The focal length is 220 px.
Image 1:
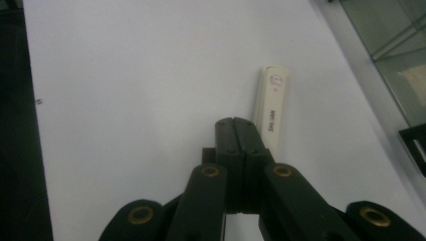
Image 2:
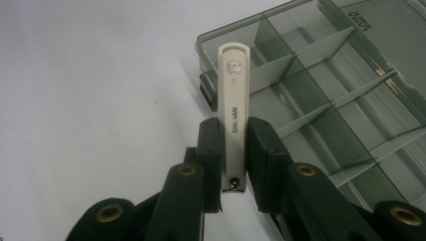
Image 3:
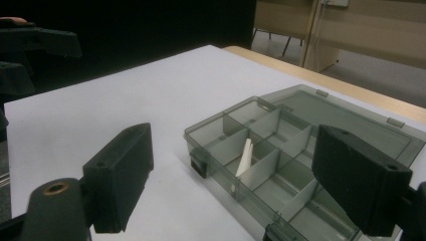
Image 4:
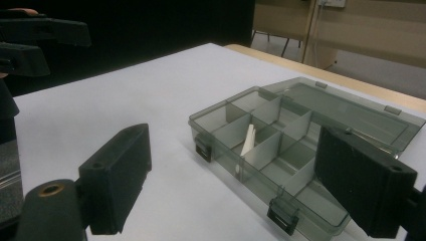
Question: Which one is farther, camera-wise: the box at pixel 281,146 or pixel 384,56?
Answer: pixel 384,56

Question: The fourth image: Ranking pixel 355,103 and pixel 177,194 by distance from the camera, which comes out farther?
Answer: pixel 355,103

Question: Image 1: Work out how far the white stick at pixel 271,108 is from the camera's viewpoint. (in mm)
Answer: 122 mm

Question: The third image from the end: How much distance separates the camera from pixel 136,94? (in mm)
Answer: 200 mm

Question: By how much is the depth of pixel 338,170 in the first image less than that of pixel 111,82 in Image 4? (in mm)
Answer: 348 mm

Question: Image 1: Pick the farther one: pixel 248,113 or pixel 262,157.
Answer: pixel 248,113

